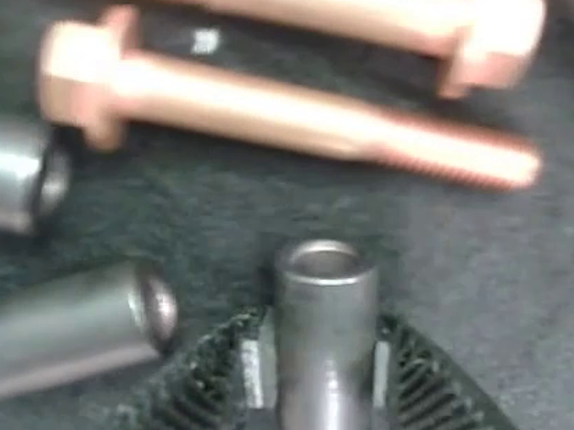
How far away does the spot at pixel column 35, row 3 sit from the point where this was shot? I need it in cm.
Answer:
Roughly 12.4 centimeters.
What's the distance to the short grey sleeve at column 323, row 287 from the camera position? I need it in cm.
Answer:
11.1 centimeters or so.
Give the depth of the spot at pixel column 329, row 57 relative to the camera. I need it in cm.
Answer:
It's roughly 12.2 centimeters from the lens.
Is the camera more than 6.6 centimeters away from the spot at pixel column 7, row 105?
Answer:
yes
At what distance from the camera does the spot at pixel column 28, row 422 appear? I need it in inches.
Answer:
It's roughly 5.7 inches from the lens.
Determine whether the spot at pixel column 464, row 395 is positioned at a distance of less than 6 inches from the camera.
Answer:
yes
